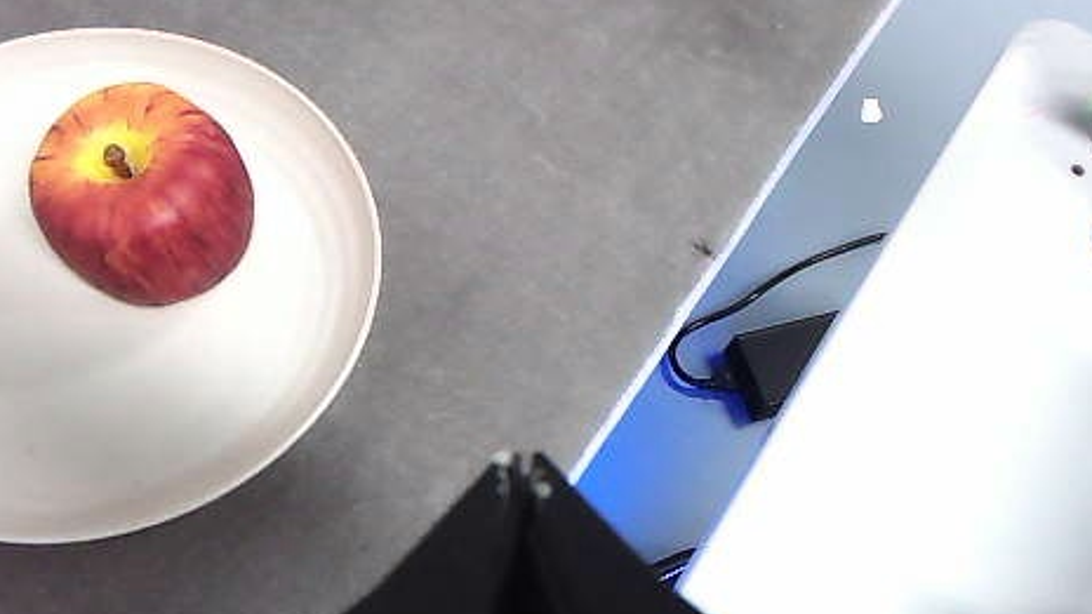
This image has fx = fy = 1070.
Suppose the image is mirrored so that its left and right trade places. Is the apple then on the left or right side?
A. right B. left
A. right
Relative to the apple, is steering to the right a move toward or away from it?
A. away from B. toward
A. away from
